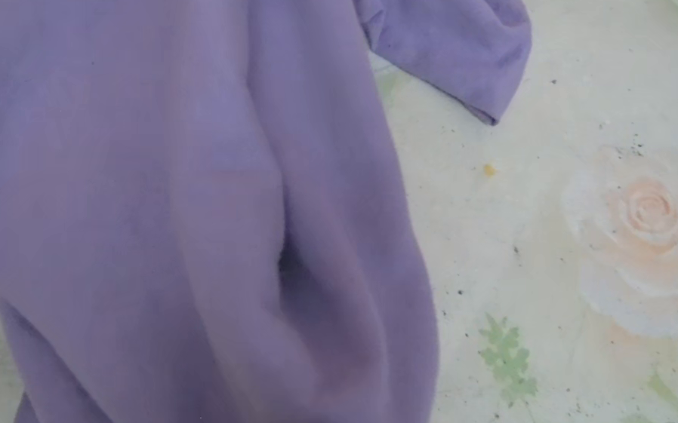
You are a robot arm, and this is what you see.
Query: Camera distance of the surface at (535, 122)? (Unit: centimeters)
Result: 26.6 cm
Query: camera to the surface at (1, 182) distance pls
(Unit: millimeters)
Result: 155 mm
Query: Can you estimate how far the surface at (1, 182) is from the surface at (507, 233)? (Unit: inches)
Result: 8.0 in
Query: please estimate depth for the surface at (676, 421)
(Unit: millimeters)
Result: 224 mm
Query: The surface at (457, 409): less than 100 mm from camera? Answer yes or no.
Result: no
